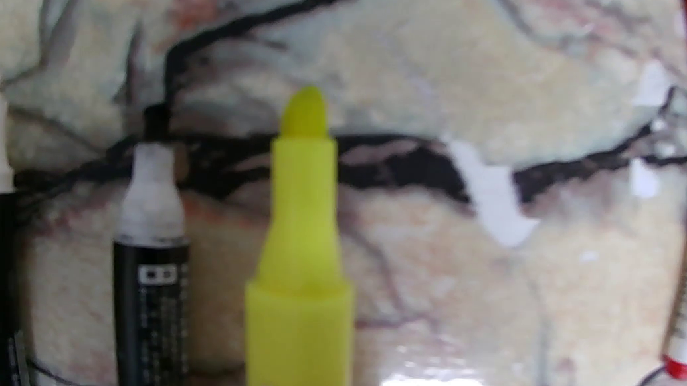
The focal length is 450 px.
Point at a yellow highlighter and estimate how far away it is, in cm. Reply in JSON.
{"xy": [299, 299], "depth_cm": 5.1}
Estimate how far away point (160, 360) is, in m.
0.078
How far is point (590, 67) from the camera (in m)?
0.092
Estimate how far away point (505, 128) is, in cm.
9.2
